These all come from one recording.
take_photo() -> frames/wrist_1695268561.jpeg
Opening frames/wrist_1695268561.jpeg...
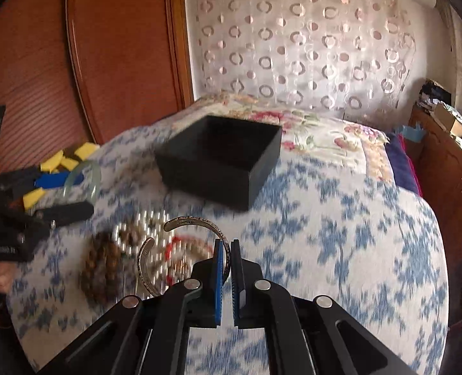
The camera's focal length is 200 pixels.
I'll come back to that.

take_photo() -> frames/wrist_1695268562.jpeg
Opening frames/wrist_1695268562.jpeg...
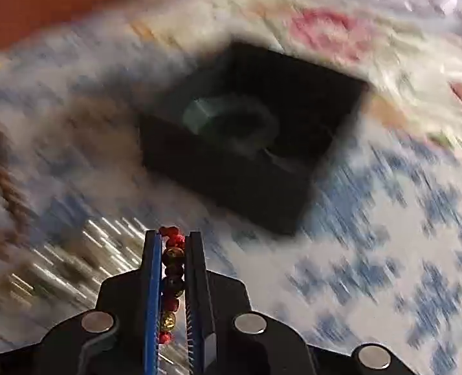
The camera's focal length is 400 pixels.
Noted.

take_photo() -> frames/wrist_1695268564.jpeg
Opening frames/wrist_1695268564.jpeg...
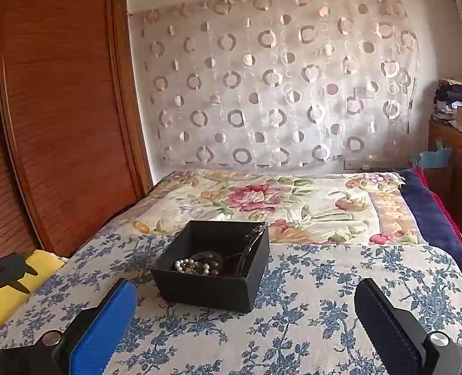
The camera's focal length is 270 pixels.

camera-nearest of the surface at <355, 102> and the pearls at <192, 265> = The pearls at <192, 265>.
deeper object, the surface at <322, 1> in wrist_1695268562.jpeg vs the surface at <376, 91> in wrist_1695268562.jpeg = The surface at <322, 1> in wrist_1695268562.jpeg.
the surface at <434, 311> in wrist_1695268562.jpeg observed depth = 0.22 m.
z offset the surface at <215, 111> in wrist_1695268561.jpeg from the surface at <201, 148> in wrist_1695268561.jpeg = 0.88 m.
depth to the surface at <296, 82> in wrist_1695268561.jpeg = 1.71 m.
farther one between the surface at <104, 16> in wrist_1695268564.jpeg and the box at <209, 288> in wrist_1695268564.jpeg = The surface at <104, 16> in wrist_1695268564.jpeg.
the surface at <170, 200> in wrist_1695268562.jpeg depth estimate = 0.27 m.
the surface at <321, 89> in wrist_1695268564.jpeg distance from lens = 1.91 m.
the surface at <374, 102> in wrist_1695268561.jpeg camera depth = 1.43 m.
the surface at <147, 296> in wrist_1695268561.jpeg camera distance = 0.15 m.
